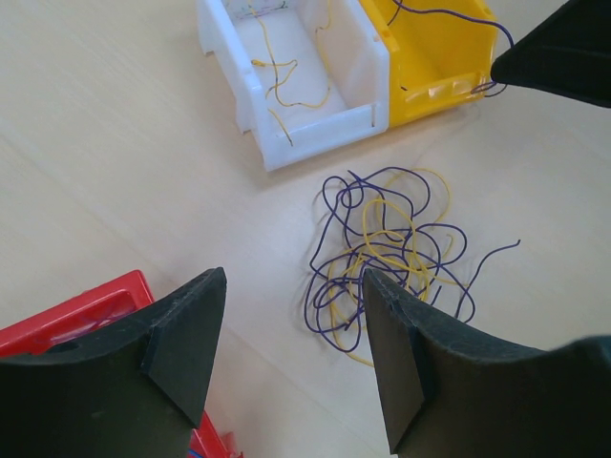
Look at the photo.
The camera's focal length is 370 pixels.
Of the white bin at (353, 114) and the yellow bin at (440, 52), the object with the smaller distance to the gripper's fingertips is the white bin.
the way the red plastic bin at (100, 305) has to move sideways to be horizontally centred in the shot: right.
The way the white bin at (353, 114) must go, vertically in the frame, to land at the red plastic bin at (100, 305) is down.
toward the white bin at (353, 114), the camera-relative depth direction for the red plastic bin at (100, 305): farther
